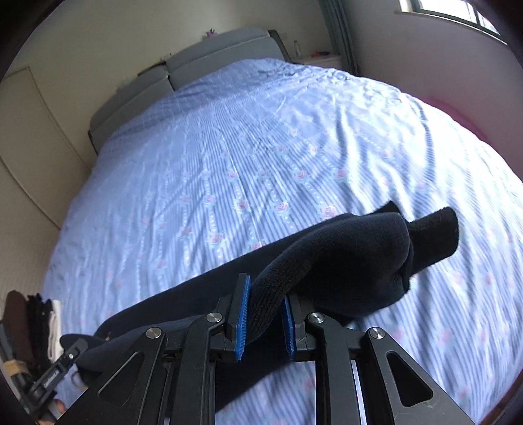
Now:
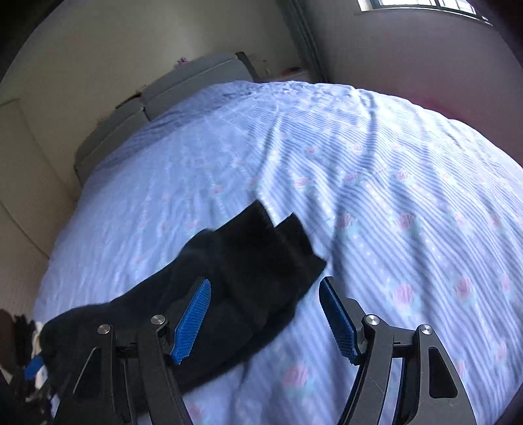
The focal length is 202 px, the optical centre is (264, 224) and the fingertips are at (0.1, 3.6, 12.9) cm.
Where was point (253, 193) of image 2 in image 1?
[345, 185]
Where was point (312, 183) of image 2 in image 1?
[393, 185]
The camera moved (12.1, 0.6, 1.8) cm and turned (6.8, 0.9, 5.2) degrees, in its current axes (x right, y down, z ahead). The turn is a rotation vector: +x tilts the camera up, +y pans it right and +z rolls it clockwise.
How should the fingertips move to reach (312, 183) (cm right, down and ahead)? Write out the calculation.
Same point in image 1: (393, 185)
Lens distortion: too large to triangulate
Depth ≈ 23.6 cm
Right of the camera ≈ 5.8 cm
Down from the camera ≈ -5.0 cm
Offset = (right, down, depth) − fingertips = (5.8, -5.0, 23.6) − (0.1, 3.6, 12.9) = (5.7, -8.6, 10.7) cm
Between the fingers? no
